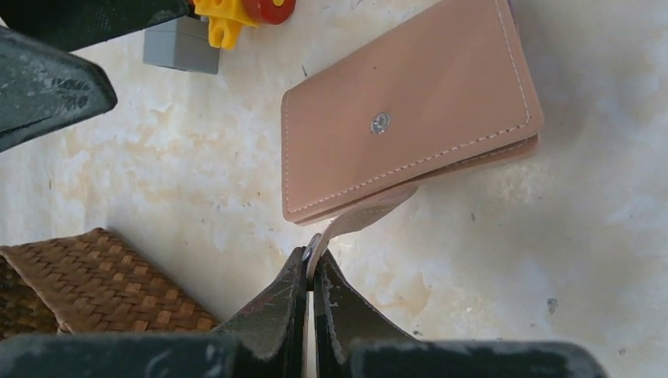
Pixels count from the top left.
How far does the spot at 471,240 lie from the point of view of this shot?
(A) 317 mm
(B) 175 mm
B
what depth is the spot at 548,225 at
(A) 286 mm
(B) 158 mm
B
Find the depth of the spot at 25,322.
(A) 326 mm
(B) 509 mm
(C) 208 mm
A
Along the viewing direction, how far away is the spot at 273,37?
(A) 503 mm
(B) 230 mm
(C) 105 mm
B
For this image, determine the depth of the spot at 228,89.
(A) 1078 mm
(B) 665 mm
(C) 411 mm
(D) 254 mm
D
